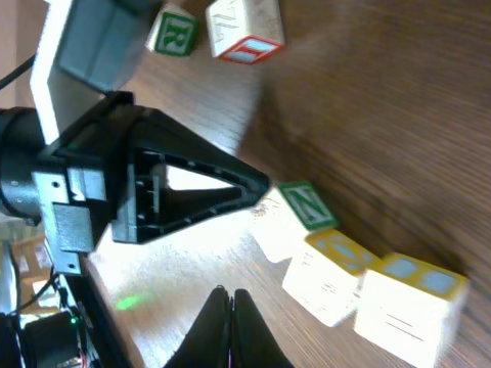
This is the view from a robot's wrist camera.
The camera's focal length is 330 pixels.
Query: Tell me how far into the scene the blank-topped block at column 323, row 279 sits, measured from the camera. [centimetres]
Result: 15.1 centimeters
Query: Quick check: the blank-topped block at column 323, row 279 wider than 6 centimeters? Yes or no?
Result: No
